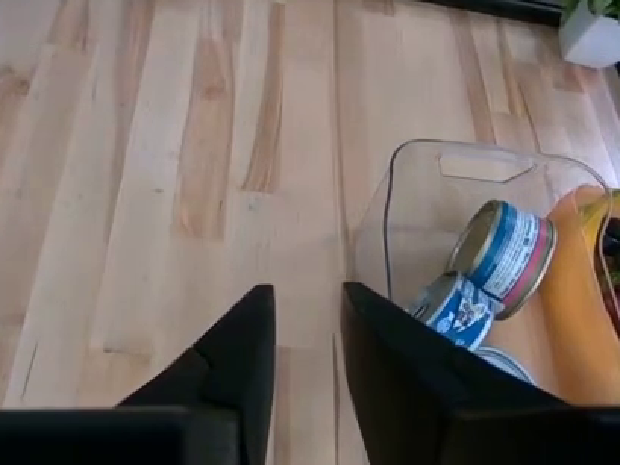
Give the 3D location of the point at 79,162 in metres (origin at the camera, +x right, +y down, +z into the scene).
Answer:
(-0.187, -0.056, 0.384)

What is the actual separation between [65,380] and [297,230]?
204 mm

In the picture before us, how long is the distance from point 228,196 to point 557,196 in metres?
0.28

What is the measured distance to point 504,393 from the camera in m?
0.06

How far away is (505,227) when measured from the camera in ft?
1.17

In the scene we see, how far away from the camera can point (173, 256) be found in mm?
371

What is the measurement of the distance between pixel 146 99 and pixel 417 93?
10.63 inches

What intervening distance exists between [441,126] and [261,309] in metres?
0.45

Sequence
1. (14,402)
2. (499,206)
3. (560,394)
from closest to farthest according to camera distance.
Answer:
(14,402) → (499,206) → (560,394)

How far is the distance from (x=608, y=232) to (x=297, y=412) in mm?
313

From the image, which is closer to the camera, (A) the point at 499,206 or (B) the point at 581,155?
(A) the point at 499,206

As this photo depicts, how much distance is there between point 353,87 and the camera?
1.621ft

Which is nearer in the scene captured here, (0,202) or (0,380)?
(0,380)

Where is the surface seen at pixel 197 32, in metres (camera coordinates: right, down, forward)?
(-0.111, -0.197, 0.475)

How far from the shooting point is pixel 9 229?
13.66 inches

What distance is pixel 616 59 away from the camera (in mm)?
579

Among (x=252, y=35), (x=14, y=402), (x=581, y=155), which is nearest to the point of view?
(x=14, y=402)

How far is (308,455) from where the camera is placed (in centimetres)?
33.7

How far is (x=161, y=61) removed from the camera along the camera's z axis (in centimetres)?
44.9

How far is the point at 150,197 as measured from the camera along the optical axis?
387 mm

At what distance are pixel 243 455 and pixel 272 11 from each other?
1.717ft

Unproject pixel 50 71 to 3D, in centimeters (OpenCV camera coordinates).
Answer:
(-22.8, -14.1, 41.3)

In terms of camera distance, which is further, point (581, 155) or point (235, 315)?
point (581, 155)
